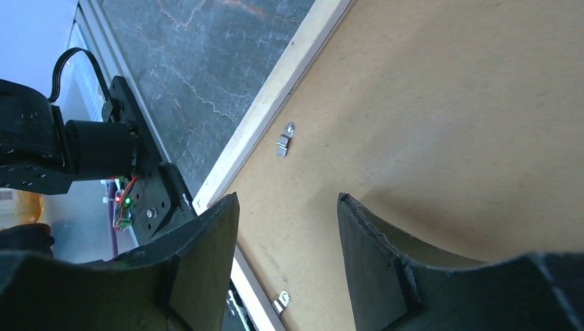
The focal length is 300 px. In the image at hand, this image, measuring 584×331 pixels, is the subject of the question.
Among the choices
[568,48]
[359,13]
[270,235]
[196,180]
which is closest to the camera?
[568,48]

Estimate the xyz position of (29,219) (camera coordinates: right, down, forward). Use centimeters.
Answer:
(-52.7, 10.7, 59.5)

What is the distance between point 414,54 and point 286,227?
124mm

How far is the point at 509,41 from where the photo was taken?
11.8 centimetres

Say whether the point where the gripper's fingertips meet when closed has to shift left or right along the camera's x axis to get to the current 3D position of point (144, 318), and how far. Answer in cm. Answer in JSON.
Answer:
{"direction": "left", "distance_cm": 2.7}

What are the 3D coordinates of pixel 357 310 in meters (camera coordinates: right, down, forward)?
(0.024, 0.052, 0.106)

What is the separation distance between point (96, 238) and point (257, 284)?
0.353 metres

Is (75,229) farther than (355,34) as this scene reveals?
Yes

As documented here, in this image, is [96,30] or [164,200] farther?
[96,30]

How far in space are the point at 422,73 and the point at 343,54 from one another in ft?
0.149

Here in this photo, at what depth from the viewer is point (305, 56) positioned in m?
0.173

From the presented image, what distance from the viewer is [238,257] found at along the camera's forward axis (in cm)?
21.7

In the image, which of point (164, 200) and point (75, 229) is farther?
point (75, 229)

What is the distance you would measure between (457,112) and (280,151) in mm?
104

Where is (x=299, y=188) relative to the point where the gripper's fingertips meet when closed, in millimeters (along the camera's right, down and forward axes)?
(7, -3, 38)

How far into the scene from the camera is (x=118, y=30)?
1.253 feet

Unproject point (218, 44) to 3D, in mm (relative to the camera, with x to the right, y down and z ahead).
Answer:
(-61, -103, 251)

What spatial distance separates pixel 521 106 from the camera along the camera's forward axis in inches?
4.59

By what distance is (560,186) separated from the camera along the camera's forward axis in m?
0.111

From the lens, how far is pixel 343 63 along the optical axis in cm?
16.5

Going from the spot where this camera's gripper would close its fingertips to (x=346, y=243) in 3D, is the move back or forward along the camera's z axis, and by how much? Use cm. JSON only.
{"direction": "back", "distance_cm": 2.4}

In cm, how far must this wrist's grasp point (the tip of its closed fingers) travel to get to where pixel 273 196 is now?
5.2

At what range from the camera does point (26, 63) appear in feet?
1.646

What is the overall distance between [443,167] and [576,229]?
5.0 cm

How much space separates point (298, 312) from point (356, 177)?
96 millimetres

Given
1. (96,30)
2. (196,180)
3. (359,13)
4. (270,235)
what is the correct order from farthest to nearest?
(96,30), (196,180), (270,235), (359,13)

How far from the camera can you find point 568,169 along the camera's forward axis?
11.0 cm
